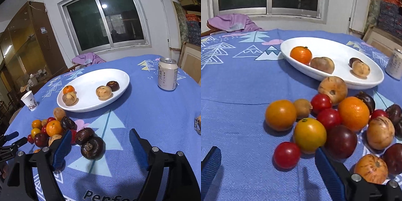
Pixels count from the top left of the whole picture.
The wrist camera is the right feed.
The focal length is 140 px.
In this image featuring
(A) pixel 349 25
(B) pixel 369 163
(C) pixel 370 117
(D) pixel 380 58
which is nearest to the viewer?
(B) pixel 369 163

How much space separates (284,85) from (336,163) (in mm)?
187

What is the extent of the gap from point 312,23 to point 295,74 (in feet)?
4.292

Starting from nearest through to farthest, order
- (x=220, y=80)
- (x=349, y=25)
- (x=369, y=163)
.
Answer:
(x=369, y=163) → (x=220, y=80) → (x=349, y=25)

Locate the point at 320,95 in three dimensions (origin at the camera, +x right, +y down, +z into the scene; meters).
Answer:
(0.027, -0.007, 0.201)

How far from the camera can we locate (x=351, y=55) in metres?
0.407

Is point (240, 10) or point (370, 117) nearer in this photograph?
point (370, 117)

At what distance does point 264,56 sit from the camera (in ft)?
1.140

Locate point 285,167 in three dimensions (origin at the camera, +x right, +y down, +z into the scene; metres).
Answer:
(-0.013, 0.065, 0.130)

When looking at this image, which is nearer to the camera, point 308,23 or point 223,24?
point 223,24

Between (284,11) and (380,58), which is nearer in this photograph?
(380,58)

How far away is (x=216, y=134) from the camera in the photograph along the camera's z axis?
0.150 meters

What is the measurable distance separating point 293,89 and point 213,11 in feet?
4.742

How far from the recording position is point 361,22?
141.3cm

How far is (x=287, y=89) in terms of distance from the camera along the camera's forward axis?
24.7 centimetres

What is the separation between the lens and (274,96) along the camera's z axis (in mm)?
226

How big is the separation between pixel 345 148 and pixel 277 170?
7.4 cm

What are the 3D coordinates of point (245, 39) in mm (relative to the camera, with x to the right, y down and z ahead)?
(-180, -210, 432)

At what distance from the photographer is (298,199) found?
0.373 ft

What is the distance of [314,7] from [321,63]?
146.3 cm

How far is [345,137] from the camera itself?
0.143 m

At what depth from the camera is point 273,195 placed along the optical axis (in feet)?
0.369

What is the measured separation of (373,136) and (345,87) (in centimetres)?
8.4
